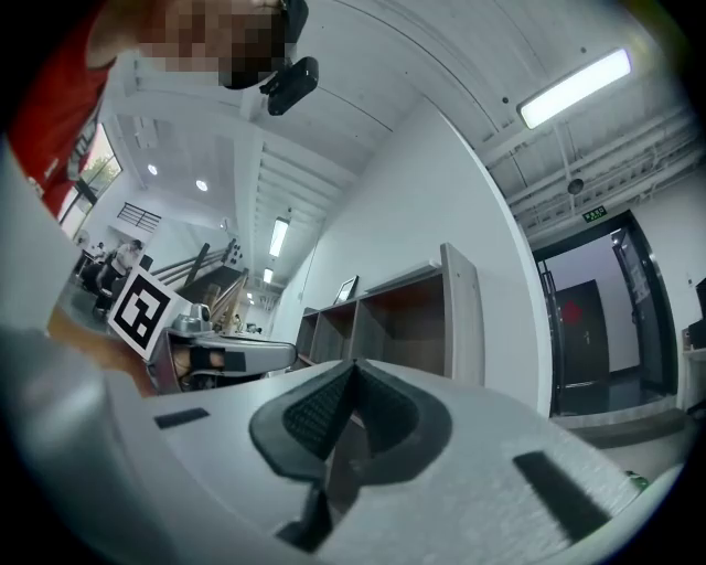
Judging by depth only, is the spot at pixel [249, 296] nearer to the viewer than the spot at pixel [393, 290]? Answer in JSON.
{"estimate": false}
Can you see the shelf? Answer in JSON.
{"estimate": true}
How much distance separates the camera from the spot at pixel [335, 215]? Give it in centimetres. Answer in JSON.
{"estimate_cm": 188.2}
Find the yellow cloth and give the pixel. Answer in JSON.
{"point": null}
